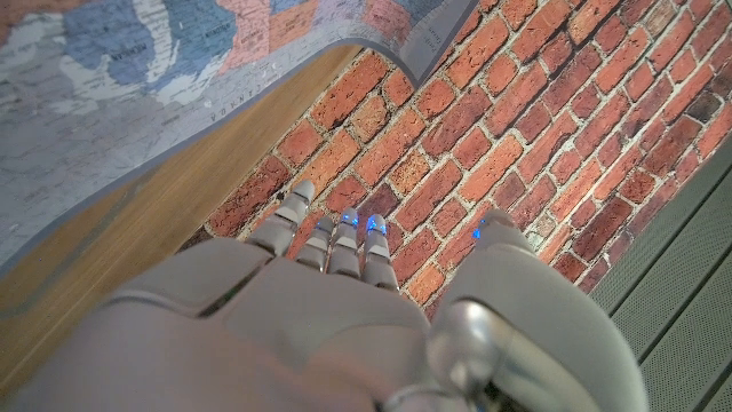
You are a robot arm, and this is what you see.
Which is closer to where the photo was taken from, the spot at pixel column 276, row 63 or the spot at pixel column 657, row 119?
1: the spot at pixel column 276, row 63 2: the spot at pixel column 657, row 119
1

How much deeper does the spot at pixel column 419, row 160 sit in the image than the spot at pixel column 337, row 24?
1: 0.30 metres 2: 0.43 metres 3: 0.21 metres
3

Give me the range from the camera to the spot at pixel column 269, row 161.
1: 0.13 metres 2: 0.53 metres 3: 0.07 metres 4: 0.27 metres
2

